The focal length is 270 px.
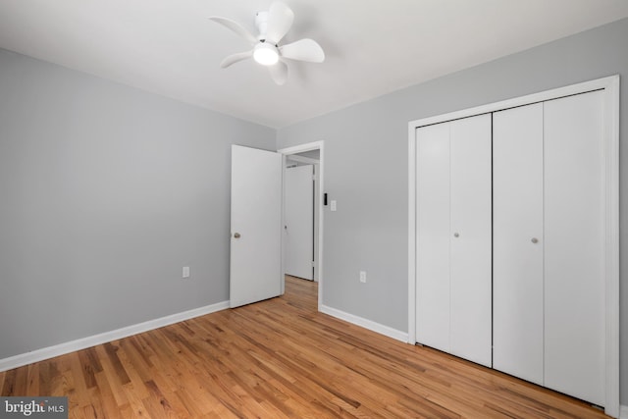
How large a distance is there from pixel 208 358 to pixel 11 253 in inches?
68.5

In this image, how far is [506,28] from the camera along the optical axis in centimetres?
176

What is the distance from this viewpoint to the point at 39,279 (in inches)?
86.0

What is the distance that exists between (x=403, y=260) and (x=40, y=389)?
2951 millimetres

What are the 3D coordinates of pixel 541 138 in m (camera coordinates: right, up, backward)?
(1.62, 0.50, -1.90)

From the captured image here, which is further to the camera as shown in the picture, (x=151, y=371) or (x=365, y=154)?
(x=365, y=154)

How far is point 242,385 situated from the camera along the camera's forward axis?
1.91 metres

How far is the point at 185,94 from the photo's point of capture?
2.86 m

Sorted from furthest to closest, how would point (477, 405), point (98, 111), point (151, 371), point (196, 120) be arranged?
point (196, 120)
point (98, 111)
point (151, 371)
point (477, 405)

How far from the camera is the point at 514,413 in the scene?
5.41 ft

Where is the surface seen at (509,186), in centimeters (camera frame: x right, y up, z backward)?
(149, 17, -203)

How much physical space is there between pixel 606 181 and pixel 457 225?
0.92 m

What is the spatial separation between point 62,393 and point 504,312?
3.20 m

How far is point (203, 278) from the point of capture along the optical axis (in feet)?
10.6

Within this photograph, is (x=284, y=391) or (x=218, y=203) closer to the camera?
(x=284, y=391)

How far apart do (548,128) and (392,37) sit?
4.17 ft

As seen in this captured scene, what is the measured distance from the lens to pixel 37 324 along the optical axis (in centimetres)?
217

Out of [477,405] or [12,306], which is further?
[12,306]

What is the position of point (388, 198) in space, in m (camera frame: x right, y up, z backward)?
(0.76, 0.11, -2.72)

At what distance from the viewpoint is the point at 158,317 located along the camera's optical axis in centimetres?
284

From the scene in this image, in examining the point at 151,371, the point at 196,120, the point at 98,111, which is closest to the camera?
the point at 151,371

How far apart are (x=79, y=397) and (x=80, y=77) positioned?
257 cm

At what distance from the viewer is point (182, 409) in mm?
1664
